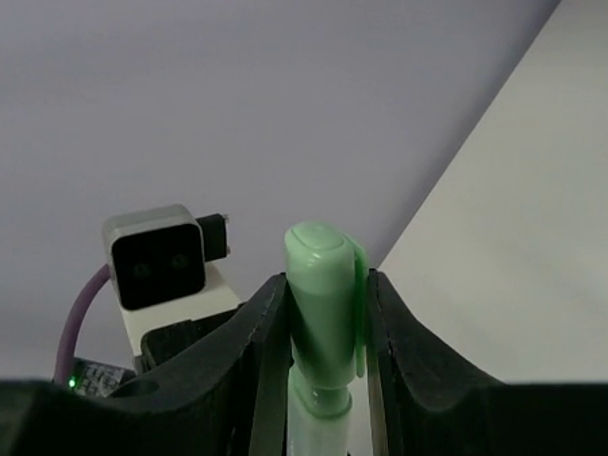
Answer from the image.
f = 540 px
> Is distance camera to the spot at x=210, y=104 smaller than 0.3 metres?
No
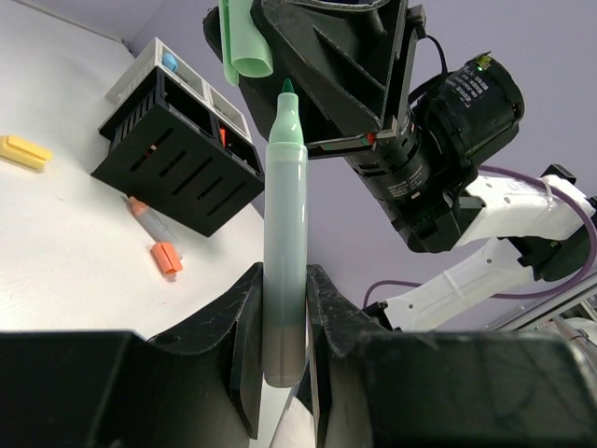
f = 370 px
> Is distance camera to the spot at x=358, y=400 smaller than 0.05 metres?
Yes
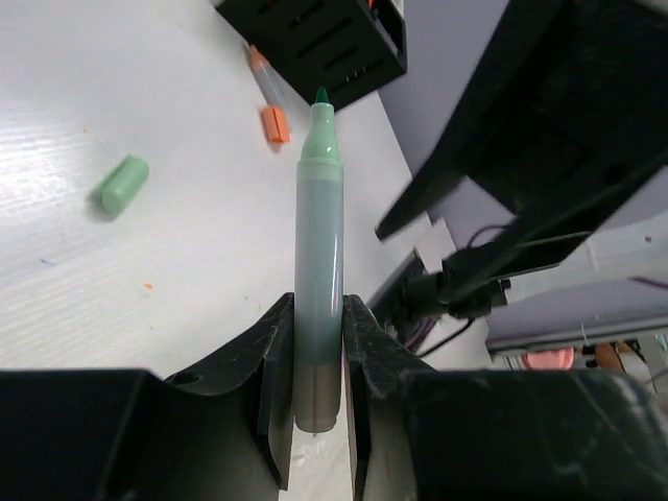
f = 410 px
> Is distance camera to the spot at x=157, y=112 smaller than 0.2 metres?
No
